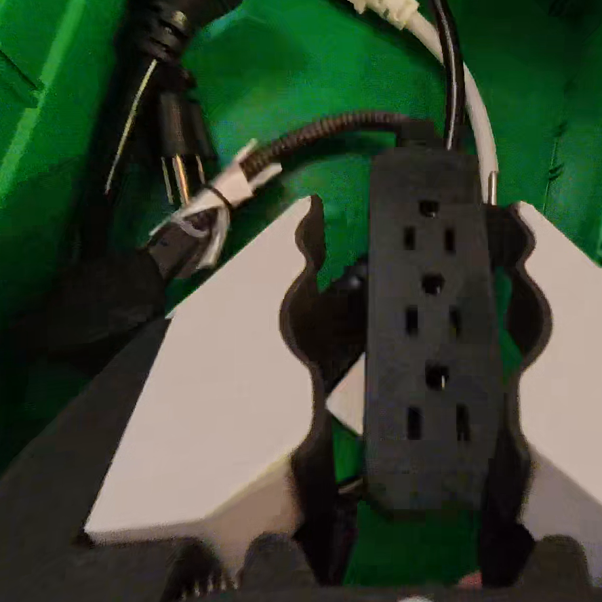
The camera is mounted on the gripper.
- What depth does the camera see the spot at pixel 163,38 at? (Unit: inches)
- Approx. 7.9 in
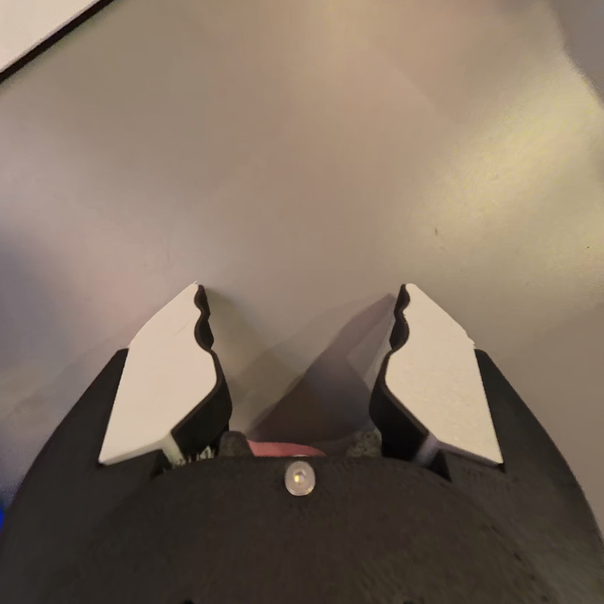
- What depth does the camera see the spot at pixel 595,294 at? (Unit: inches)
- Approx. 5.7 in
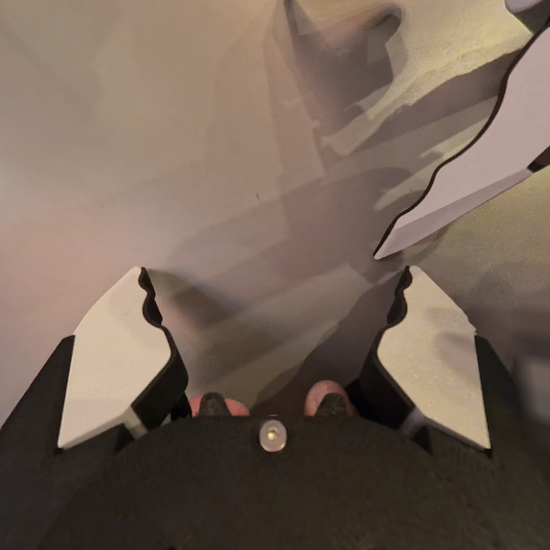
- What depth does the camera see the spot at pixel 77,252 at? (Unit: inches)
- Approx. 5.3 in
